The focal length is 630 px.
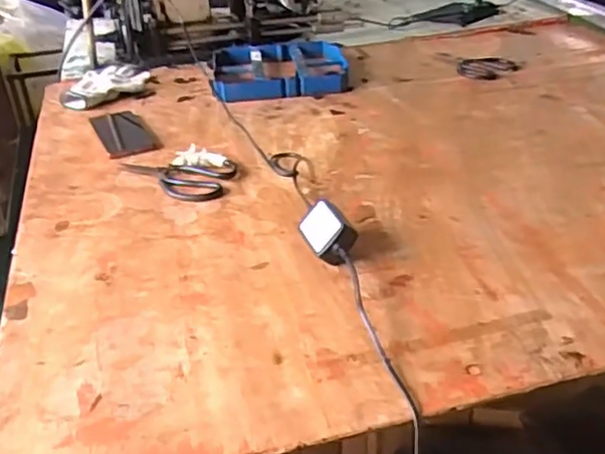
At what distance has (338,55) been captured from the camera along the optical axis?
1271 millimetres

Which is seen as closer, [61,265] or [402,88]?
[61,265]

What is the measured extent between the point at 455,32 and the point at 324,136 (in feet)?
2.22

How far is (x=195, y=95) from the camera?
1195 mm

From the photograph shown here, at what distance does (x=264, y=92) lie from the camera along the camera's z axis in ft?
3.78

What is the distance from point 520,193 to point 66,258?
0.58m

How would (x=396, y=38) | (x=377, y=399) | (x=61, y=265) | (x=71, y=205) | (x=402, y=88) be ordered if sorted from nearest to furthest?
(x=377, y=399), (x=61, y=265), (x=71, y=205), (x=402, y=88), (x=396, y=38)

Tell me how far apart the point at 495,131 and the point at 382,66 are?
369 millimetres

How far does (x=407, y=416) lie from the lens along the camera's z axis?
52.4 centimetres

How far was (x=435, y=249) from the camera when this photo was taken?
720 mm

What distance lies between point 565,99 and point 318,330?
0.73m

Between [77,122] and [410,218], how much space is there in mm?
630

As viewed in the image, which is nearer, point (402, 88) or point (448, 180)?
point (448, 180)

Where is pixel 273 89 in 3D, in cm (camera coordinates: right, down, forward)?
(-5.3, -25.4, 115.6)

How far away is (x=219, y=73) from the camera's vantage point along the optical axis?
1245 mm

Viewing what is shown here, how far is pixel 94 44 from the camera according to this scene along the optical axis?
1376 millimetres

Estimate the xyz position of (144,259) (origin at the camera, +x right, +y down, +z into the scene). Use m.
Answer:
(-0.185, 0.038, 0.732)

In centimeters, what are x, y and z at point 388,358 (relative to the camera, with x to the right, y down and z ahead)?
(7.9, 12.0, 57.2)

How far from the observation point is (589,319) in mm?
613

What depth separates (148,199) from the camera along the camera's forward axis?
84.9 cm

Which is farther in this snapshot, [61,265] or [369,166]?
[369,166]

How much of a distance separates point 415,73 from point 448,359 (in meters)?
0.78

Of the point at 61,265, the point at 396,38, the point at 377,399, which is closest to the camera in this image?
the point at 377,399
